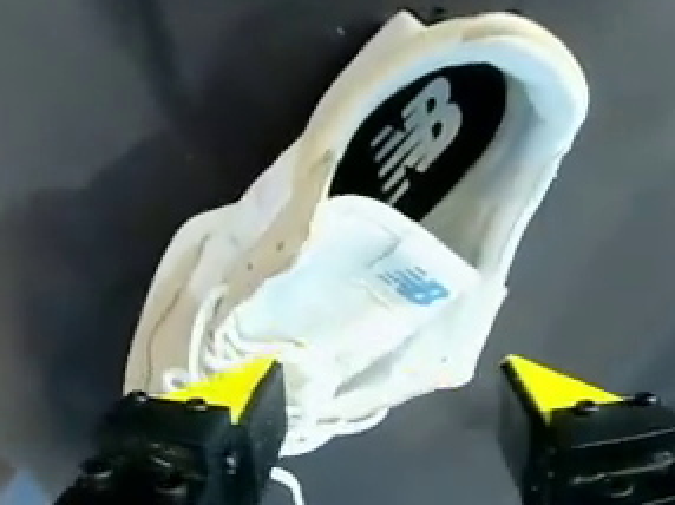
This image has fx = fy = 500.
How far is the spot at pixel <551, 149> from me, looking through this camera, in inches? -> Roughly 6.3in.
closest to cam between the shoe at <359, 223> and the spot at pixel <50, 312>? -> Closer: the shoe at <359, 223>
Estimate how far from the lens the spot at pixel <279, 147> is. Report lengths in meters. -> The camera is 0.249m from the spot at pixel <279, 147>.
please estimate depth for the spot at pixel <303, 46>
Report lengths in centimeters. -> It's roughly 23.5cm from the lens.
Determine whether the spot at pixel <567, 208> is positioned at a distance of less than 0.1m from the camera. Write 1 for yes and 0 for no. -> 0
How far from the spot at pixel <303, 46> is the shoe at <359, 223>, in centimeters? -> About 12.4cm, straight-line.
